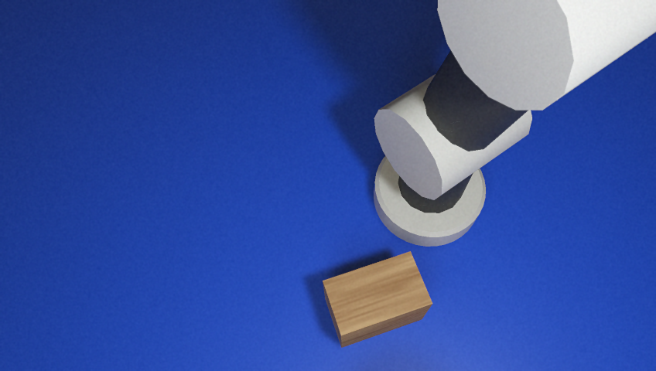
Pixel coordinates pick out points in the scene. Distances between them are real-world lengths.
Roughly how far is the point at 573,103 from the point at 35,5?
0.678 metres

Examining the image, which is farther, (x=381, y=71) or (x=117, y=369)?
(x=381, y=71)

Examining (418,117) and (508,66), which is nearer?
(508,66)

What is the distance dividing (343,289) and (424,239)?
108mm

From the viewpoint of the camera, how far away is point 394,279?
1.459 ft

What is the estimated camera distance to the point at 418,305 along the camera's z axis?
17.12 inches

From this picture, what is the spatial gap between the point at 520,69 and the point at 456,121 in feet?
0.349

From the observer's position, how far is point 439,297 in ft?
1.655

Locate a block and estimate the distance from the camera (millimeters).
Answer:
(376,298), 438 millimeters

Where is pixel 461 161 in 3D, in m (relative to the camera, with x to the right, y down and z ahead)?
(0.097, -0.017, 0.384)

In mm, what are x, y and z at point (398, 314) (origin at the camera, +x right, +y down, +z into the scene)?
(58, 106, 432)

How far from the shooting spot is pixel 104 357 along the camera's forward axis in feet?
1.604

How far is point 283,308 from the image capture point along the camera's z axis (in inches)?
19.83

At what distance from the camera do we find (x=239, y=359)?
48.5 cm

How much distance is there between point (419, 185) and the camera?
16.61 inches

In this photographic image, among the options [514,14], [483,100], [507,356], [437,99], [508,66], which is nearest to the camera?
[514,14]

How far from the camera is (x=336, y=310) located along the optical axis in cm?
43.5

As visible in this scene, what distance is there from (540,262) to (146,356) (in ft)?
1.271
